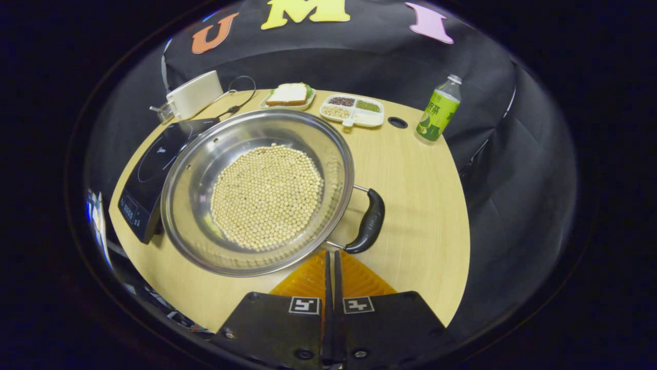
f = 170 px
Tell me if the sandwich located at (287, 95) is nearer to the camera than 8.6 in.
No

Tell me if the steel pot located at (205, 216) is nearer to the camera than 5 in.
No

Tell me if the green bottle located at (439, 108) is nearer to the camera than 6.3 in.
No

Tell me if the spot at (444, 141) is nearer to the camera than 30 in.
Yes

Tell me if the spot at (402, 211) is nearer to the camera than 7 in.
No

Tell me if the spot at (281, 76) is nearer to the camera than 11 in.
No

